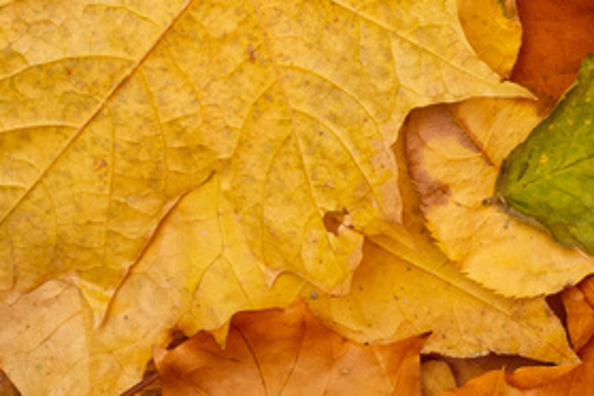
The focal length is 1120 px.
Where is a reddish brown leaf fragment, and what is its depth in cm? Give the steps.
Location: (288, 363)
Opposite edges: (158, 360), (418, 365)
Size in the image = √((418 - 158)² + (365 - 360)²) = 260 px
Actual size ≈ 5.5 cm
Distance = focal length · actual size / size in the image = 1120 · 5.5 / 260 = 23.7 cm
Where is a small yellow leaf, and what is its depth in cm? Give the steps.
Location: (467, 190)
Opposite edges: (437, 105), (535, 294)
Size in the image = √((535 - 437)² + (294 - 105)²) = 213 px
Actual size ≈ 4.6 cm
Distance = focal length · actual size / size in the image = 1120 · 4.6 / 213 = 24.2 cm
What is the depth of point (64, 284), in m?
0.25
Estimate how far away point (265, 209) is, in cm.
23.4
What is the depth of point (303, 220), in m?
0.23
